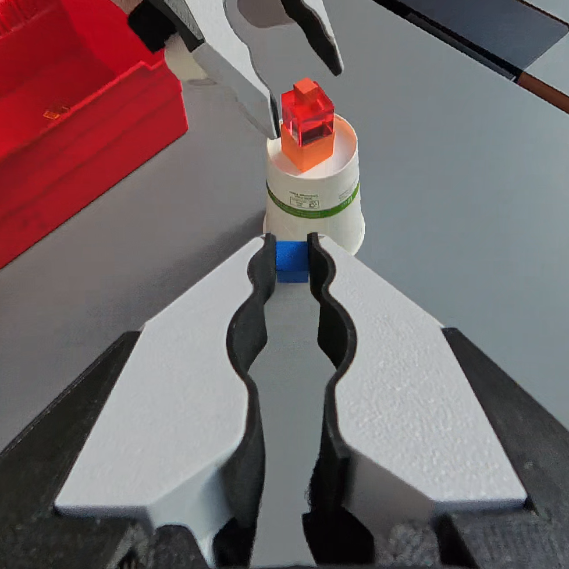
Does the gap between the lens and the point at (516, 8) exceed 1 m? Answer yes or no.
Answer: No
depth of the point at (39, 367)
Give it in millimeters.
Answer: Roughly 376 mm
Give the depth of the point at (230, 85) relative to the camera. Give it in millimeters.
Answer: Roughly 252 mm
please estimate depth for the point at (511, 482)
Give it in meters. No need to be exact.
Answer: Roughly 0.07 m
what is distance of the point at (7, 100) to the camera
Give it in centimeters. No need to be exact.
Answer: Roughly 51 cm
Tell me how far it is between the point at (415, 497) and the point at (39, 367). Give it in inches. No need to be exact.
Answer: Roughly 15 in
